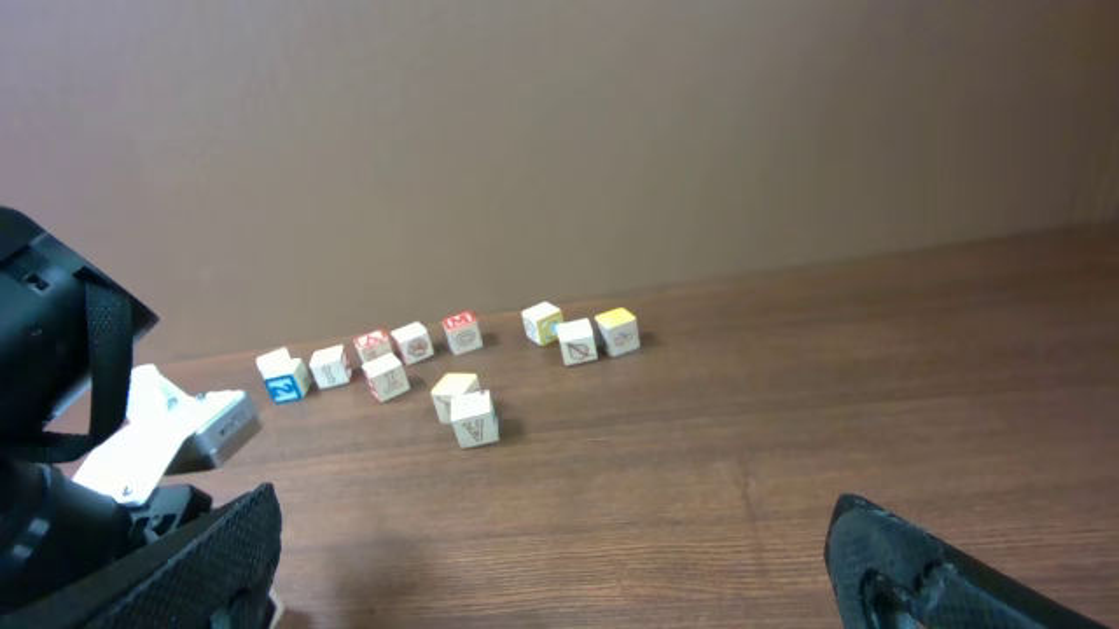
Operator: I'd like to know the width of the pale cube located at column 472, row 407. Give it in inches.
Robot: 1.3 inches
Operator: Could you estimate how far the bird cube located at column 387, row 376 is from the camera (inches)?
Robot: 20.1 inches
